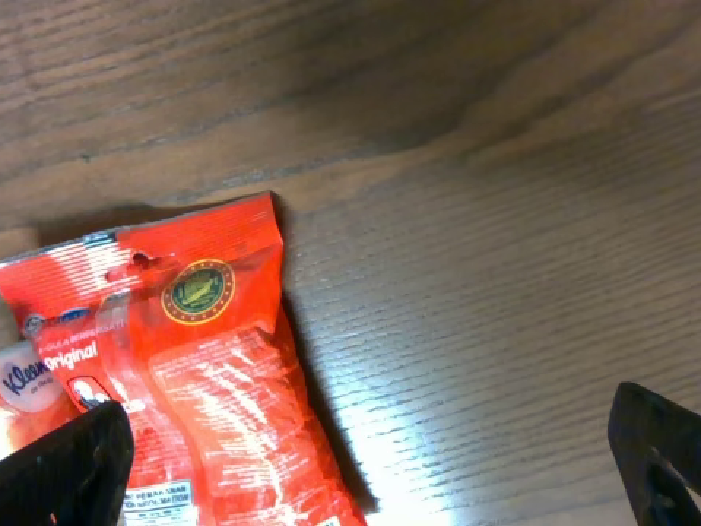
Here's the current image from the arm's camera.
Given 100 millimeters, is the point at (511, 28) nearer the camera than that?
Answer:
Nope.
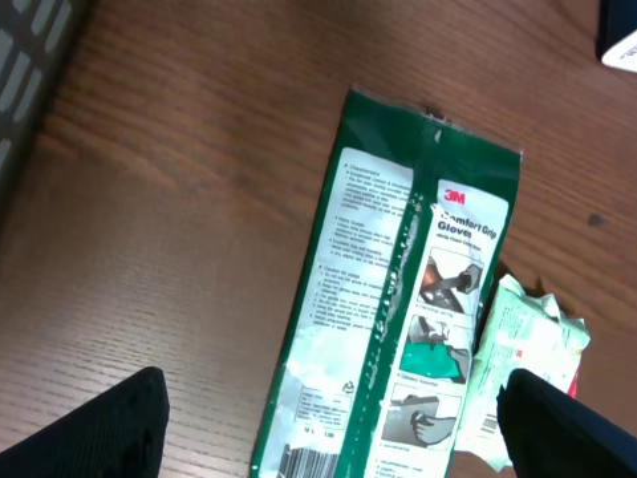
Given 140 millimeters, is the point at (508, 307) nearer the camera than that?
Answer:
Nope.
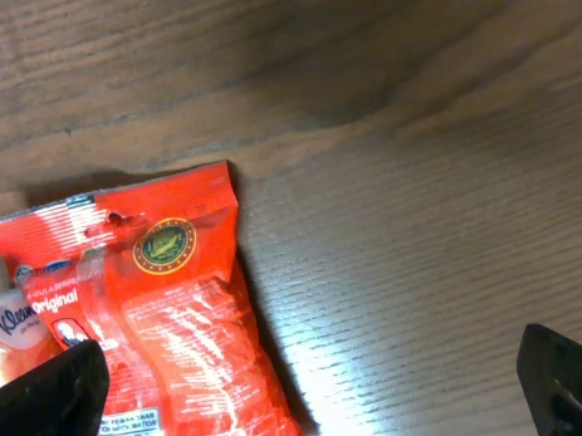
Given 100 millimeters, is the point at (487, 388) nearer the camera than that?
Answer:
Nope.
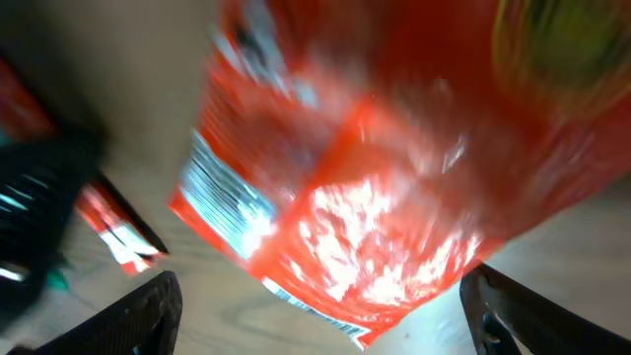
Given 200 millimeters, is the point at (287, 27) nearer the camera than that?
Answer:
Yep.
